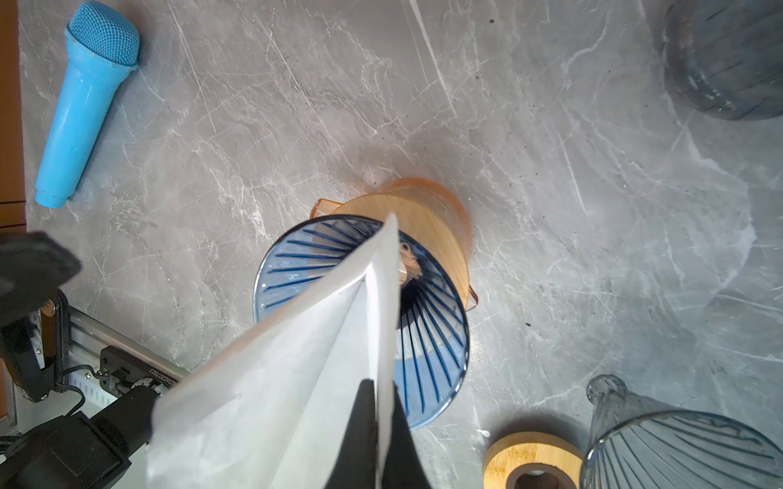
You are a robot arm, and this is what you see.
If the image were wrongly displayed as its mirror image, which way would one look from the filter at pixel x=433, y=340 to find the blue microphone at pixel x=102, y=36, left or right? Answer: right
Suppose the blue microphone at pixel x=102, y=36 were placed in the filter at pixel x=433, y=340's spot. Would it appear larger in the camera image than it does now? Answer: yes
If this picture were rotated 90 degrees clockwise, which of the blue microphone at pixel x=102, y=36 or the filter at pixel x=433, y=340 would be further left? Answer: the filter
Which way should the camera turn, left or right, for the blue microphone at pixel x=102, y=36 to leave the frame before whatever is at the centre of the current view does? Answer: right
